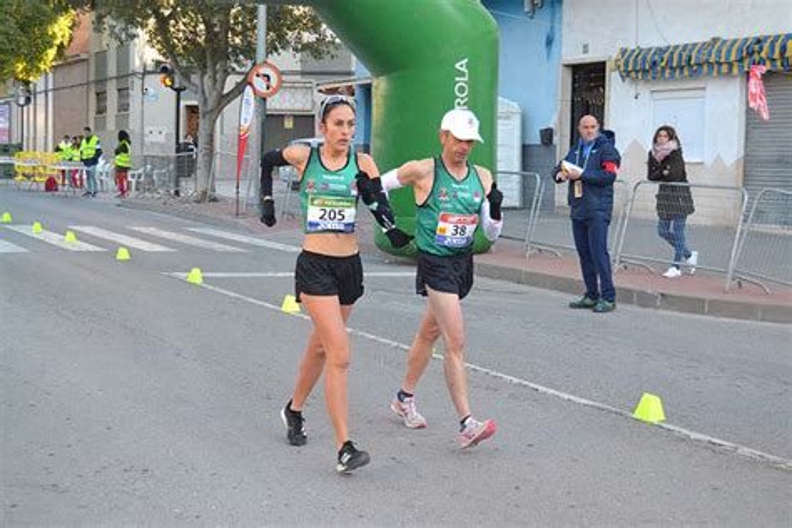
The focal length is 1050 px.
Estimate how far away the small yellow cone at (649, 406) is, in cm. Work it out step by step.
Edge pixels: (632, 414), (665, 414)
True size ≈ 19.8 cm
Size in the image = 665 − 632 = 33 px
Depth = focal length × true size ÷ size in the image = 1050 × 19.8 ÷ 33 = 630.0 cm
